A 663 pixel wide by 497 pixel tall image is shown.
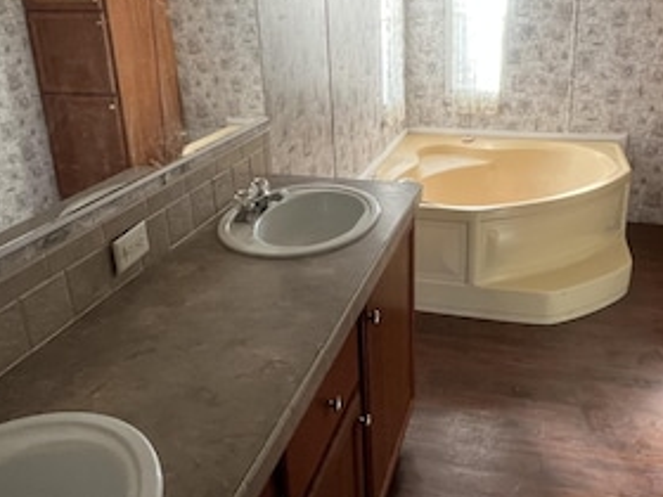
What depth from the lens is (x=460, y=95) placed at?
12.3 feet

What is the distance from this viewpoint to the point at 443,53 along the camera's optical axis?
368 centimetres

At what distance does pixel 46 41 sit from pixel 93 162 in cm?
24

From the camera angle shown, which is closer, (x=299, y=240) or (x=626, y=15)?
(x=299, y=240)

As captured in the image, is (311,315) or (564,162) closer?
(311,315)

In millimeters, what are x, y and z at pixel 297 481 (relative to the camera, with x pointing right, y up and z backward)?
(-44, -373, -1036)

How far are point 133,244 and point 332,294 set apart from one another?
0.44 m

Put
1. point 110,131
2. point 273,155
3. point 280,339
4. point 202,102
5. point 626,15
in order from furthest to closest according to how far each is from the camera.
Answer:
point 626,15 > point 273,155 > point 202,102 > point 110,131 > point 280,339

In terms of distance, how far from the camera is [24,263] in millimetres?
1064

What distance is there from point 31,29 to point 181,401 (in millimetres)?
720

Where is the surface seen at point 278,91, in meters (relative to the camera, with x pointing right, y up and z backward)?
(-0.16, 0.53, -1.89)

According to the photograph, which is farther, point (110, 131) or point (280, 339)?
point (110, 131)

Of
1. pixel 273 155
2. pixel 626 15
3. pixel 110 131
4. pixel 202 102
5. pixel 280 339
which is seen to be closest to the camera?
pixel 280 339

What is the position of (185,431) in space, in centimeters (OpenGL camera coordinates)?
(-19, -25, -89)

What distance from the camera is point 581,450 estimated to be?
1994mm

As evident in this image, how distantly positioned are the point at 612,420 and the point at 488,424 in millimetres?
452

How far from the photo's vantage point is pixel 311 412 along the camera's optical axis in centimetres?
107

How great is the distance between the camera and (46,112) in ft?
3.80

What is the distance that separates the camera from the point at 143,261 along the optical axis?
1.35 m

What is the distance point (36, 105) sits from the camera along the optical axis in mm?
1142

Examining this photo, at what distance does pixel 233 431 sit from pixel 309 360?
0.18 metres

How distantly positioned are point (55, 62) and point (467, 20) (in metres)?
3.00

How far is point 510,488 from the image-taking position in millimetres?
1890
